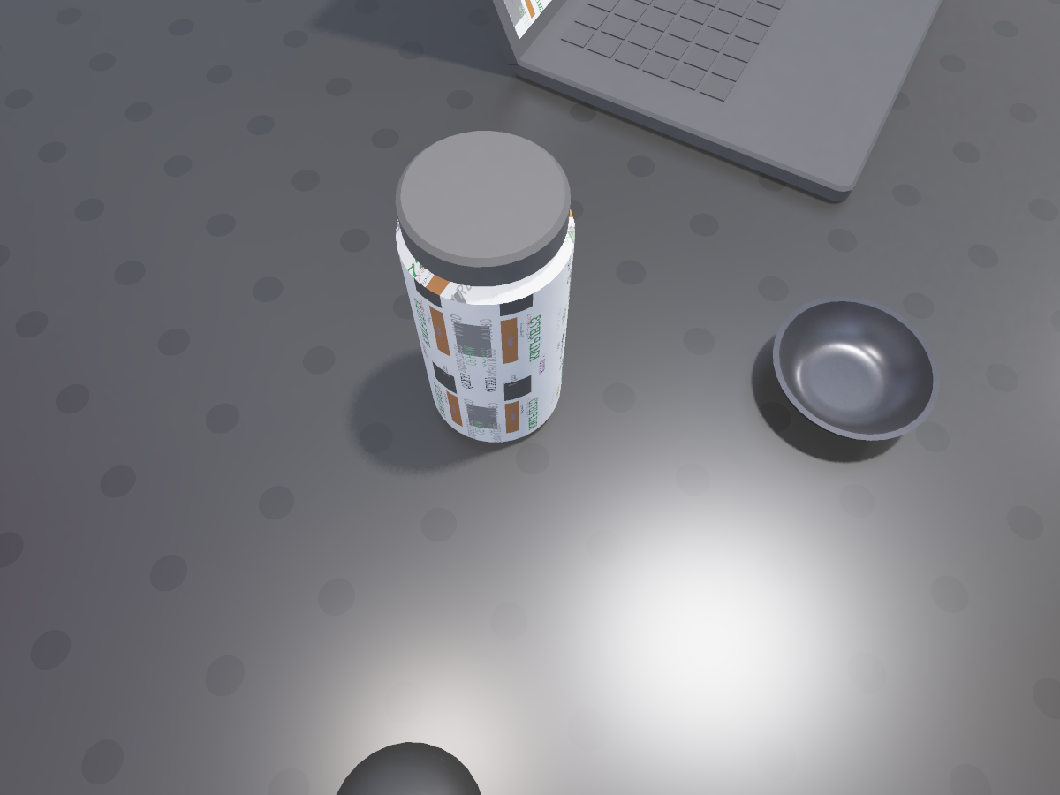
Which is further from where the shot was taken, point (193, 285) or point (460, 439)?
point (193, 285)

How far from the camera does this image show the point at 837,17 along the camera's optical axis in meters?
0.49

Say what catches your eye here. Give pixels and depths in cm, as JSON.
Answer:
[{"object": "jar", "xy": [488, 278], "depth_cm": 24.9}]

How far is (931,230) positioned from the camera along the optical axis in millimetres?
431

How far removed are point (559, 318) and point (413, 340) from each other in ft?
0.41

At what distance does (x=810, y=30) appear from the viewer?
48.7cm

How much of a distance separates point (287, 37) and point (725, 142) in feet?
0.96

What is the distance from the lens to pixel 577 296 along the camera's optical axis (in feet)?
1.34

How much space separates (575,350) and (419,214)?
160mm

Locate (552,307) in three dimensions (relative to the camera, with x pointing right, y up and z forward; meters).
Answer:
(0.008, 0.033, 0.281)

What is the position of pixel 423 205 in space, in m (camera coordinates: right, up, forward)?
(-0.035, 0.064, 0.252)

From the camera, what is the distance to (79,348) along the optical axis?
39.3 centimetres

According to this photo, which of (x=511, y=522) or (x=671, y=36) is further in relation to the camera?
(x=671, y=36)

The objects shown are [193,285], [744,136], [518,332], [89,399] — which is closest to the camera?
[518,332]

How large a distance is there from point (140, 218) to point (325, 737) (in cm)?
30.1

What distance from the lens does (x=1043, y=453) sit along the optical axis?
371 mm

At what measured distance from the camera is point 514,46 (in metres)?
0.47

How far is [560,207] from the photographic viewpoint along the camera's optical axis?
0.25 metres
